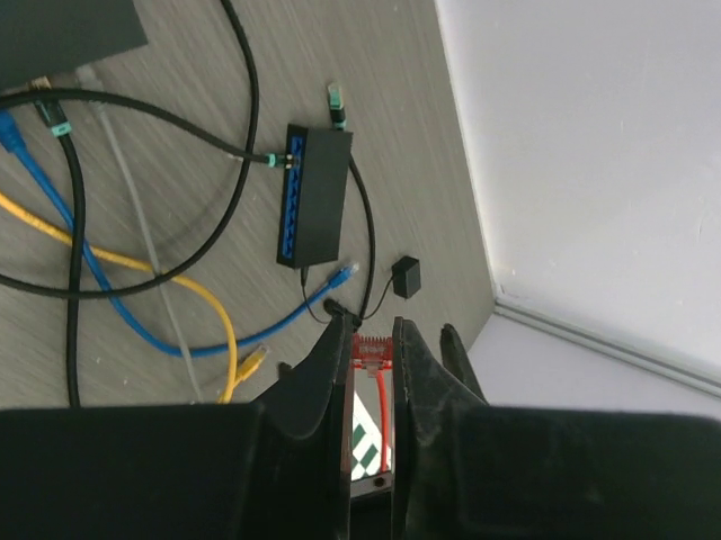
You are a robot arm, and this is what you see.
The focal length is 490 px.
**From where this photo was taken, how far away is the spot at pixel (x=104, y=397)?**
0.405 m.

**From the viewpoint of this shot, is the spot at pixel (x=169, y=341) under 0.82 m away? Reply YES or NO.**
YES.

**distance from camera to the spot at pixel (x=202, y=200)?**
0.421 m.

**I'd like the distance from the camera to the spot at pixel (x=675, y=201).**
0.620 m.

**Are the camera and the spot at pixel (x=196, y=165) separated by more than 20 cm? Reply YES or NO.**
YES.

